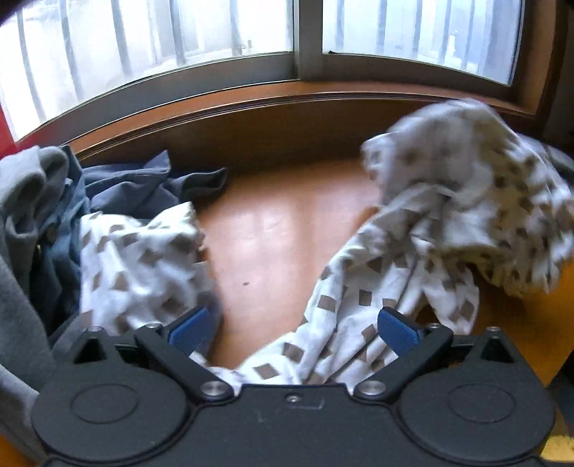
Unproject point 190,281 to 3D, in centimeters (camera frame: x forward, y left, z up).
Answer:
(16.1, 6.5, -2.5)

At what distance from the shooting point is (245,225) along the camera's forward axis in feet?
0.934

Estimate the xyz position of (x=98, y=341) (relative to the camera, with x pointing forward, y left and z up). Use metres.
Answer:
(0.071, 0.069, -0.035)

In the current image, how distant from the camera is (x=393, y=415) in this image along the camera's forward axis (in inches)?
1.90

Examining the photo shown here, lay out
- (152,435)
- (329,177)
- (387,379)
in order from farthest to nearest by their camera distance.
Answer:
(329,177) > (387,379) > (152,435)

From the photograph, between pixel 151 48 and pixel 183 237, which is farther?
pixel 151 48

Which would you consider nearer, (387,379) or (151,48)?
(387,379)

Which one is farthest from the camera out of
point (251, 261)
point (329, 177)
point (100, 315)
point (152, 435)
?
point (329, 177)

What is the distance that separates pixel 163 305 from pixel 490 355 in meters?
0.173

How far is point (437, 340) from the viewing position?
78mm

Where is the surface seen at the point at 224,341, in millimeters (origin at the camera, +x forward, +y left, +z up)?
(197, 54, -79)

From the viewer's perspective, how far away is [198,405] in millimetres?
53

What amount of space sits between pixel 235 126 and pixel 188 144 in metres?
0.063

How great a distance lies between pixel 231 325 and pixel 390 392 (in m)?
0.171

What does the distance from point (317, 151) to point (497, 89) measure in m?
0.678

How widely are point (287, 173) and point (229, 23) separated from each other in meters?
0.309

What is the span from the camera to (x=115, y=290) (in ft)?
0.445

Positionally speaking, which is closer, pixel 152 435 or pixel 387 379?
pixel 152 435

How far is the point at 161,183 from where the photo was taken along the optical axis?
0.255 metres

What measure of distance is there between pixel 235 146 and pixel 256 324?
0.228 m

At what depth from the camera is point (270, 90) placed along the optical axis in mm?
348

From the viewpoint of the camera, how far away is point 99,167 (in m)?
0.253

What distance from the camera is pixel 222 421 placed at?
0.046m
